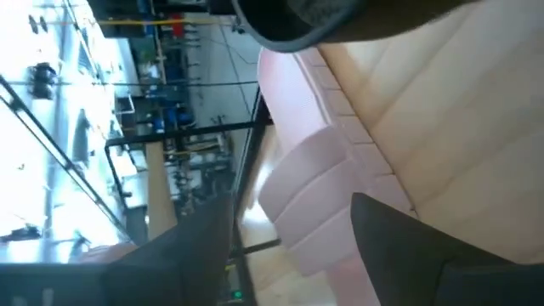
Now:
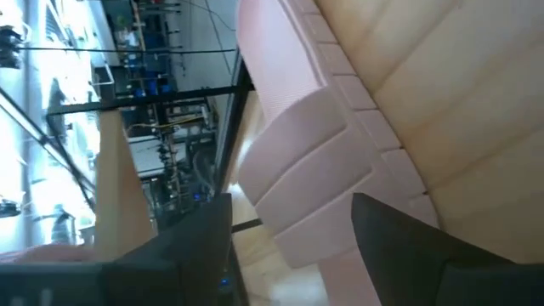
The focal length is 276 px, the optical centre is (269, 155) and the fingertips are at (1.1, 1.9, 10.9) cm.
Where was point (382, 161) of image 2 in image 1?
[376, 182]
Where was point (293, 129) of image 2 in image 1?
[305, 159]
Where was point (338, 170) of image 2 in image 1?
[340, 190]
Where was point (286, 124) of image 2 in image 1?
[299, 155]
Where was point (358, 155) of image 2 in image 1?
[356, 179]
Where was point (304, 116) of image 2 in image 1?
[314, 148]
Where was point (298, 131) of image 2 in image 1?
[309, 160]
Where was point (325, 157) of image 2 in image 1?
[330, 181]
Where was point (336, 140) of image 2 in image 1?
[338, 168]
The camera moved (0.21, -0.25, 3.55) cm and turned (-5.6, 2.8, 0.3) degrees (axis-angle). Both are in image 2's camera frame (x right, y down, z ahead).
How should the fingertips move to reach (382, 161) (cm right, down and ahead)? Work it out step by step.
In image 1: (376, 182)
Lens distortion: small
Corrected for the turn = (376, 182) rotated by (5.6, -2.8, -0.3) degrees = (360, 154)
Disparity in x = 360 - 382 = -22 px
Pixels from centre = 360 - 269 = 91 px
Depth = (focal length · move right - pixels from centre · move ahead) / disparity = (276 · 0.21 - 91 · 3.55) / (-22) = (57.96 - 323.05) / (-22) = -265.09 / (-22) = 12.0 cm
Right of the camera = (x - centre x) · depth / focal length = (382 - 269) · 12.0 / 276 = 4.9 cm
Down from the camera = (y - centre y) · depth / focal length = (161 - 155) · 12.0 / 276 = 0.3 cm
From the fingertips = (right, down, depth) - fingertips = (4.9, 0.3, 12.0) - (1.1, 1.9, 10.9) = (3.8, -1.6, 1.1) cm
If I closed now, would that point be between the fingertips? no
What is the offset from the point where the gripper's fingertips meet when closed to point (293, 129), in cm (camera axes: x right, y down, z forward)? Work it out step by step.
In image 1: (305, 159)
Lens distortion: small
Corrected for the turn = (305, 159) rotated by (5.6, -2.8, -0.3) degrees = (291, 132)
Disparity in y = 132 - 129 = 3 px, too small to triangulate
Estimated depth ≈ 13.3 cm
Right of the camera = (x - centre x) · depth / focal length = (293 - 269) · 13.3 / 276 = 1.2 cm
Down from the camera = (y - centre y) · depth / focal length = (129 - 155) · 13.3 / 276 = -1.3 cm
From the fingertips = (right, down, depth) - fingertips = (1.2, -1.3, 13.3) - (1.1, 1.9, 10.9) = (0.1, -3.2, 2.4) cm
If I closed now, would that point be between the fingertips? no
